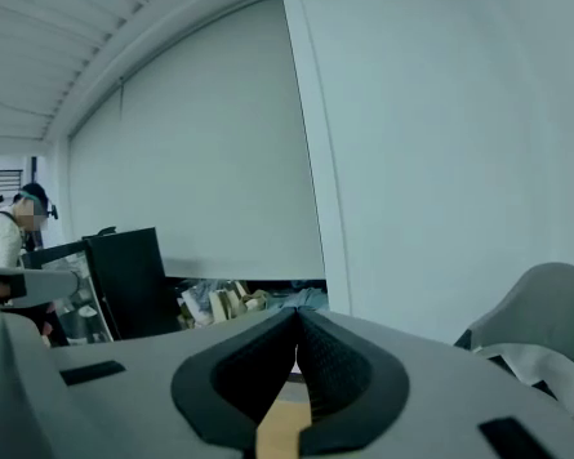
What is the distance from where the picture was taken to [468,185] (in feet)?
1.92

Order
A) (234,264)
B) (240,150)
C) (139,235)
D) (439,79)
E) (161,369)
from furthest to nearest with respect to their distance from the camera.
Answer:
(234,264) > (240,150) > (139,235) > (439,79) > (161,369)

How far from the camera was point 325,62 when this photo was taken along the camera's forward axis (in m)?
0.65

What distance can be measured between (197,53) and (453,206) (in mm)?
1831

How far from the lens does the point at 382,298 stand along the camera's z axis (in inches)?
31.24

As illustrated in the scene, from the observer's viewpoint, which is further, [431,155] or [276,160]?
[276,160]

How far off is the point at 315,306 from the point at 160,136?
1.60m

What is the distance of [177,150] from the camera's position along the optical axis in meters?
1.22

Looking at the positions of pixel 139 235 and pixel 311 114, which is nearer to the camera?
pixel 311 114

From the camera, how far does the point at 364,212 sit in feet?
2.46

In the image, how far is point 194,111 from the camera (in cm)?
112.1

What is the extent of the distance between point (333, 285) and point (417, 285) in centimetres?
37.1

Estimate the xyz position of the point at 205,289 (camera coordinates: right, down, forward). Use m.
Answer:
(-0.495, 0.370, 1.143)

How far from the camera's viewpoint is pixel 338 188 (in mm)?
760

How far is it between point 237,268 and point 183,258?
476mm

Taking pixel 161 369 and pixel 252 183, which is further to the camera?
pixel 252 183

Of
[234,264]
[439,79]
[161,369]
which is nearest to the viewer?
[161,369]

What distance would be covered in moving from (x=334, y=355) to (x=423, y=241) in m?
0.82

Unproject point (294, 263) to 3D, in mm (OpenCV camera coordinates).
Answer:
(43, 196, 1110)

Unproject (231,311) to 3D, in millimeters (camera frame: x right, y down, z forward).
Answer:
(-326, 481, 1101)

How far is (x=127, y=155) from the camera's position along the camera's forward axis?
143.2 centimetres

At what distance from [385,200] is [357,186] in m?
0.12

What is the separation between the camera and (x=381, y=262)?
2.520 ft
